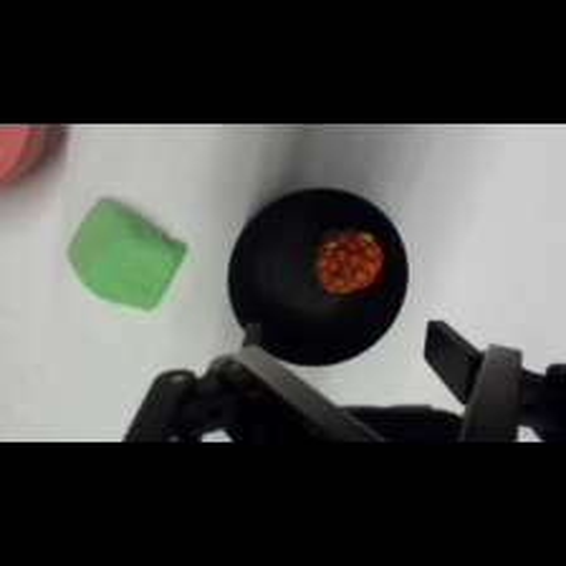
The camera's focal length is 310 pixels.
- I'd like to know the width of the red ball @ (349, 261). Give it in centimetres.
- roughly 6.8 centimetres
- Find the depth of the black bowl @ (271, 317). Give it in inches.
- The depth is 13.3 inches.
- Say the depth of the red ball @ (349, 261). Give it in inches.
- It's roughly 12.0 inches from the lens.
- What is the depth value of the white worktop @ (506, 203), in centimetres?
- Looks like 35.5 centimetres.
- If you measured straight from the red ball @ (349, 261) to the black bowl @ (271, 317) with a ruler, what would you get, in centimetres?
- The distance is about 10.4 centimetres.
